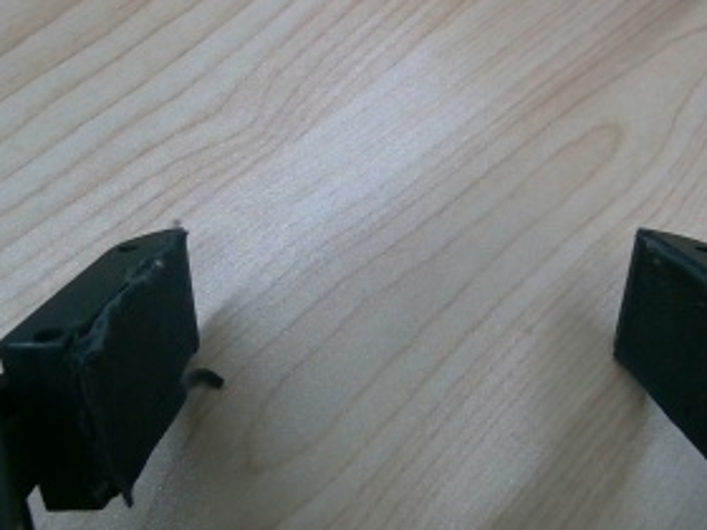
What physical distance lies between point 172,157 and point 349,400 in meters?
0.065

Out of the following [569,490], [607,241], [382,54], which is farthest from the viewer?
[382,54]

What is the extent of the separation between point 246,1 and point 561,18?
80 mm

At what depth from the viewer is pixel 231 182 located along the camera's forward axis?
4.60 inches

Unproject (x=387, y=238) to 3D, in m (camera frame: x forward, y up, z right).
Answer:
(0.110, 0.005, 0.007)

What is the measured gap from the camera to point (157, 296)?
0.260ft

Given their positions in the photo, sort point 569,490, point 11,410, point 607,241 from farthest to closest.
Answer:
1. point 607,241
2. point 569,490
3. point 11,410

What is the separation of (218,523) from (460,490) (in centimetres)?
4.0

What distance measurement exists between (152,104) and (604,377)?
0.111 metres

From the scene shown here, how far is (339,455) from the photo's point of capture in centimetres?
9.2

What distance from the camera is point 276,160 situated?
119mm

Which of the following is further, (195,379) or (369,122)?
(369,122)

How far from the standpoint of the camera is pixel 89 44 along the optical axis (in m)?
0.135

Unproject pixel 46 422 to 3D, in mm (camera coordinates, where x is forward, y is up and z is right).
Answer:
(61, -18, -34)

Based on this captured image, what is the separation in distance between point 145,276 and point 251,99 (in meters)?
0.064

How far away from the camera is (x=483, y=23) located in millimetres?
136

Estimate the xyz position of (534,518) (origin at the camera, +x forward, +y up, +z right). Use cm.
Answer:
(8.7, -4.1, 3.0)

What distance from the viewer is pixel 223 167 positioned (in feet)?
0.389

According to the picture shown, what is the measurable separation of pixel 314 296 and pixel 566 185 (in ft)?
0.191

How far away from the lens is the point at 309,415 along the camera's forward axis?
95 mm

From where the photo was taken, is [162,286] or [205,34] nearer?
[162,286]

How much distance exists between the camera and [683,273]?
71mm

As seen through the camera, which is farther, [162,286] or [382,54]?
[382,54]
